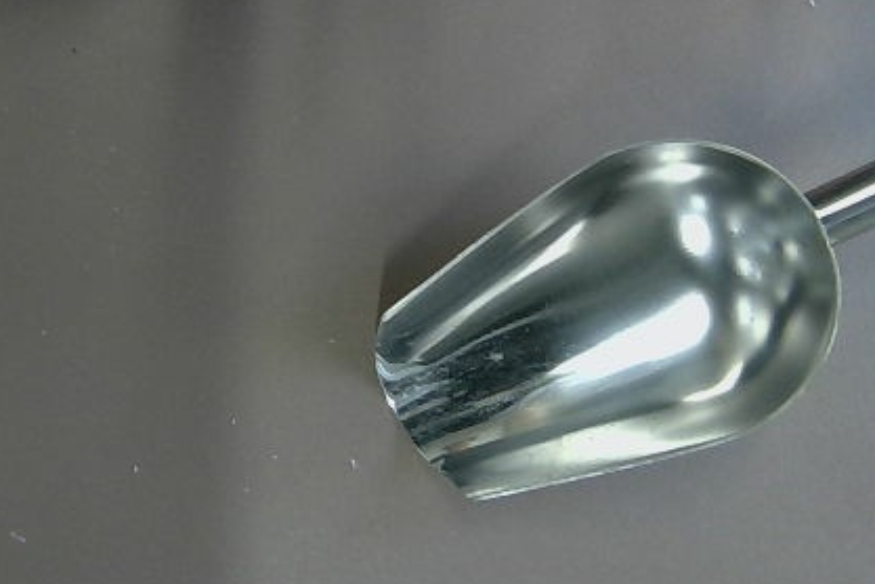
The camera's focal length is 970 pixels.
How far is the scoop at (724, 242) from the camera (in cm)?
30.9
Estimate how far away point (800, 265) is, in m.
0.300
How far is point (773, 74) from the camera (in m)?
0.336
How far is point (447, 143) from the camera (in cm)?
33.4
